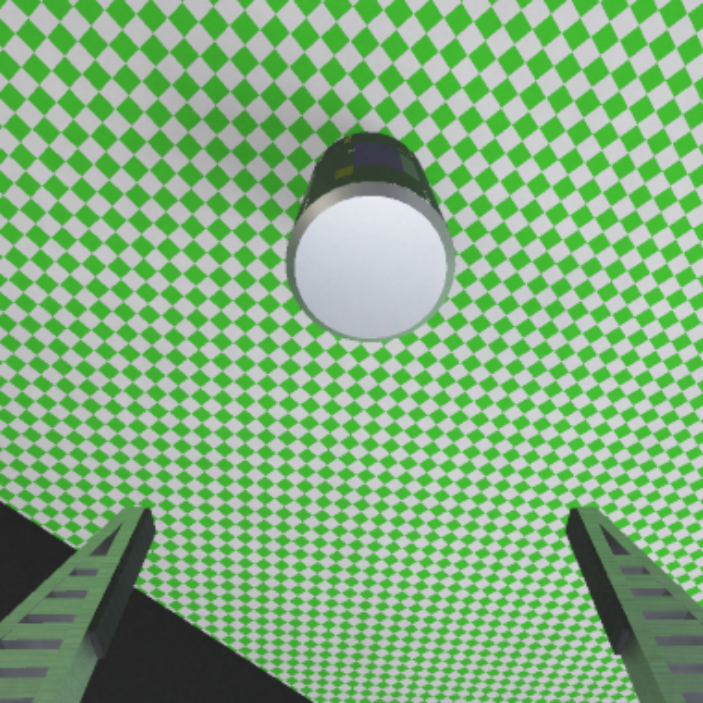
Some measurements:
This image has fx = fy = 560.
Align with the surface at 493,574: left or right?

right

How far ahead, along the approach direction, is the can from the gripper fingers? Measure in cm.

about 10.4 cm

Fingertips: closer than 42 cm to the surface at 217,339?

yes

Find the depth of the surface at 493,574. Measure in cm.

about 48.3 cm

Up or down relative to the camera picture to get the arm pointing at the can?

up

